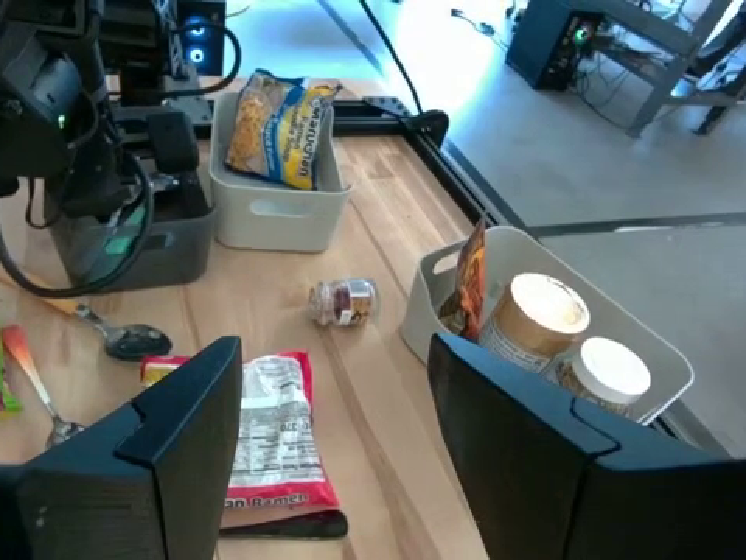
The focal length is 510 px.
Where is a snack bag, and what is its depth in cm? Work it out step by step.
Position in the image: (282, 109)
Opposite edges: (270, 177), (291, 80)
Size in the image = √((291 − 270)² + (177 − 80)²) = 99 px
Actual size ≈ 11.1 cm
Distance from the camera = focal length × actual size ÷ size in the image = 510 × 11.1 ÷ 99 = 57.2 cm
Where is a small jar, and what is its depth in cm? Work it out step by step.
Position in the image: (344, 304)
Opposite edges: (310, 302), (378, 302)
Size in the image = 378 − 310 = 68 px
Actual size ≈ 6.0 cm
Distance from the camera = focal length × actual size ÷ size in the image = 510 × 6.0 ÷ 68 = 45.0 cm
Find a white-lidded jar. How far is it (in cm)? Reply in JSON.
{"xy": [603, 374], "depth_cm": 32.4}
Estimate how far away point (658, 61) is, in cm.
296.2
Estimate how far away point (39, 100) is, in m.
0.292
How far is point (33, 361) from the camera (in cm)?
39.5
